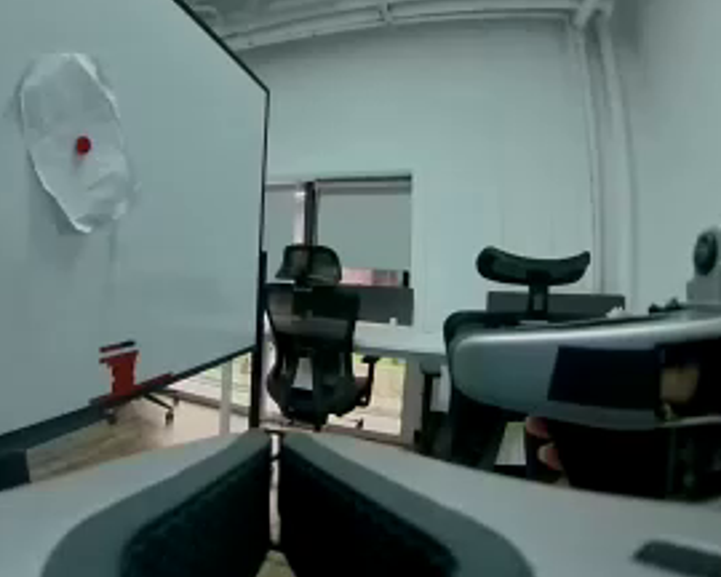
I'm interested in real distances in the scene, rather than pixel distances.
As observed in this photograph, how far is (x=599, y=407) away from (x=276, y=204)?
3.003 m

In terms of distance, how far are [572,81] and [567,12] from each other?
0.464 metres

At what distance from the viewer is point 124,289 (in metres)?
0.666

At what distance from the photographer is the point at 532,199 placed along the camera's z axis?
8.235 feet

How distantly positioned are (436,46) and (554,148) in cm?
106.5

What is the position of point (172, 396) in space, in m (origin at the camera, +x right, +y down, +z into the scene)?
(-1.462, 0.903, 2.959)

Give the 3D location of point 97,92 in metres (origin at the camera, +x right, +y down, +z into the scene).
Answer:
(-0.438, -0.332, 0.535)

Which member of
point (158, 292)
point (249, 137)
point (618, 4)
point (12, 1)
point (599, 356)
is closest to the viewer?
point (599, 356)

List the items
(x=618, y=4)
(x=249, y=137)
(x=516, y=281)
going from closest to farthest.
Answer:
(x=249, y=137) → (x=516, y=281) → (x=618, y=4)

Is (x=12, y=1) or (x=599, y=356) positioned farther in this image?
(x=12, y=1)

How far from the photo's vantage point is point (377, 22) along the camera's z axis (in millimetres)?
2420

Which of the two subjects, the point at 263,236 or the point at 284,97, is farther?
the point at 284,97

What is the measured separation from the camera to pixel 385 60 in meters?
2.671

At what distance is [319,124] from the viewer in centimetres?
281.7

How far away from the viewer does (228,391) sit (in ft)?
8.340

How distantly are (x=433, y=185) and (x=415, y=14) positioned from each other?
3.829ft

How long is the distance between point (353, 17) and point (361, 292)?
1.901 meters

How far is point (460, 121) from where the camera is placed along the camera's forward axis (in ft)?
8.503

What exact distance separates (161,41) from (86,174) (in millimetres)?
373

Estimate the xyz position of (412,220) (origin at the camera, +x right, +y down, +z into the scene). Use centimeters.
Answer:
(35.4, -44.9, 270.2)

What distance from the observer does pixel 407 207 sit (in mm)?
2774

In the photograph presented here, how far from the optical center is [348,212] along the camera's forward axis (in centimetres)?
287.7

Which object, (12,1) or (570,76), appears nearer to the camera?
(12,1)
